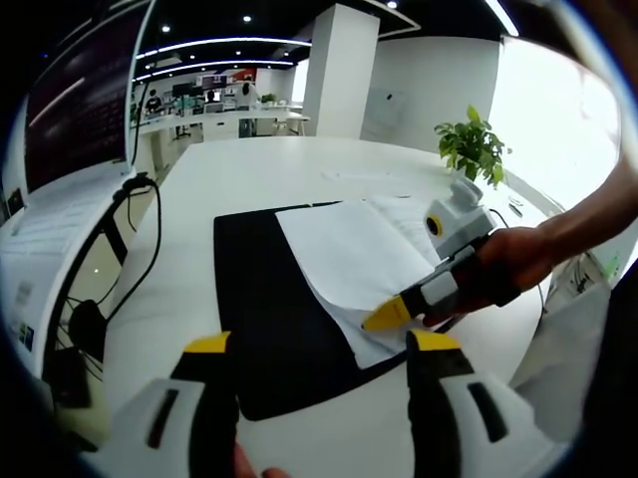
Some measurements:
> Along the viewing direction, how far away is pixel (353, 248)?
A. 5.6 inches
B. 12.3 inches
B
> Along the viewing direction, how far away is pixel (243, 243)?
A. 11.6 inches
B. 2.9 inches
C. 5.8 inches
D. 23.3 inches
A
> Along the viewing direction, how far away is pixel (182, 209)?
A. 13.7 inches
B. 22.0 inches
A
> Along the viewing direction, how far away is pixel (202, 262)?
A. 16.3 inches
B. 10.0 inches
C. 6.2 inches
B
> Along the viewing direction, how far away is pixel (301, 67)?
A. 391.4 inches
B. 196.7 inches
B
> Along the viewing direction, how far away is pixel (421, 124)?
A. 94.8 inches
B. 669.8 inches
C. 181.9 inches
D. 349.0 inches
A
